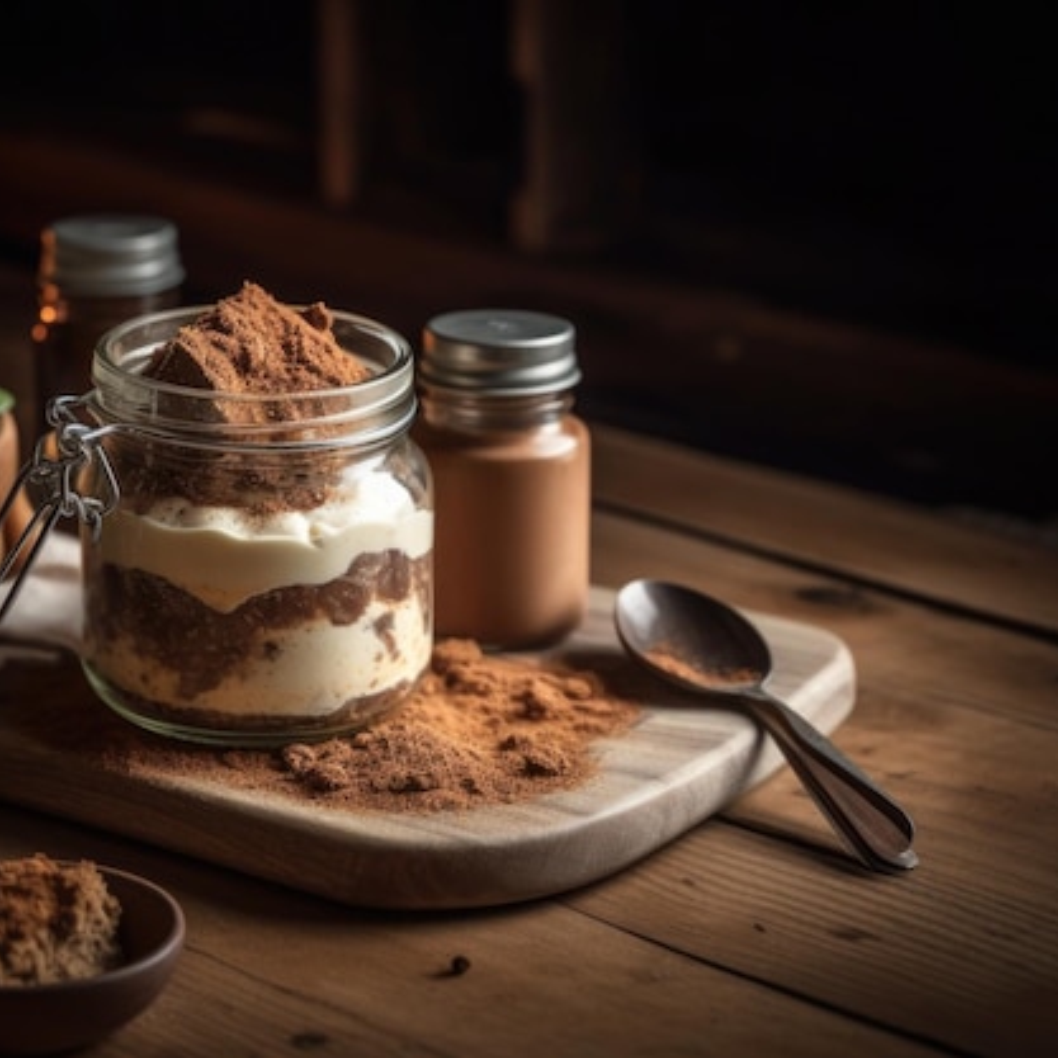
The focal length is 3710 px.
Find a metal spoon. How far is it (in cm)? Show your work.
Location: (742, 676)
Edges: (633, 582), (917, 863)
Span in pixels = sqrt((917 - 633)**2 + (863 - 582)**2) = 400 px
Physical span ~ 10.6 cm
Depth = focal length * physical span / span in pixels = 3710 * 10.6 / 400 = 98.3 cm
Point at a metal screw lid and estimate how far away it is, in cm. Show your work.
Location: (501, 351)
Edges: (422, 348), (574, 356)
Span in pixels = sqrt((574 - 422)**2 + (356 - 348)**2) = 152 px
Physical span ~ 4.0 cm
Depth = focal length * physical span / span in pixels = 3710 * 4.0 / 152 = 97.6 cm
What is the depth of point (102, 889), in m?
0.851
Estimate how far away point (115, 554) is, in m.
0.932
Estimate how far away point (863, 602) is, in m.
1.084
